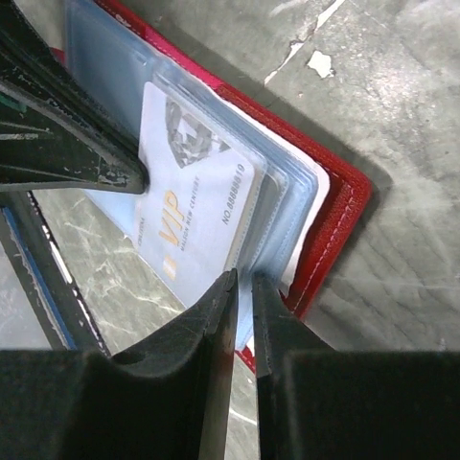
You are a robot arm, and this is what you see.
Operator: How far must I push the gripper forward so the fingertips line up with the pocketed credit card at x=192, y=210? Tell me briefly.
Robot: Something like 0.023 meters.
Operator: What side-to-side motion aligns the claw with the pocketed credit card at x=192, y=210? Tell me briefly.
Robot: That's 0.020 meters to the left.
